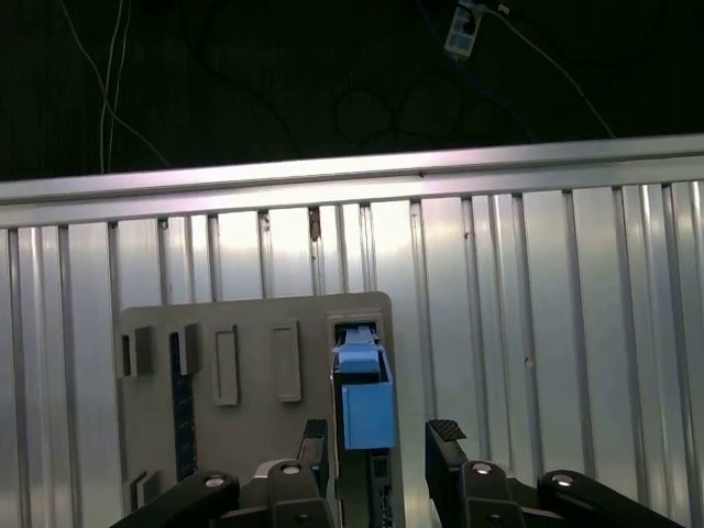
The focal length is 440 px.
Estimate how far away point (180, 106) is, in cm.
119.6
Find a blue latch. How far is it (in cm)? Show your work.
Location: (365, 374)
Edge pixels: (341, 390), (392, 384)
Apparent size = sqrt((392 - 341)^2 + (390 - 384)^2) = 51 px
True size: about 2.1 cm
Distance from the camera = focal length * true size / apparent size = 440 * 2.1 / 51 = 18.1 cm
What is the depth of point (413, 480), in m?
0.331
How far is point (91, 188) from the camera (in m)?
0.340
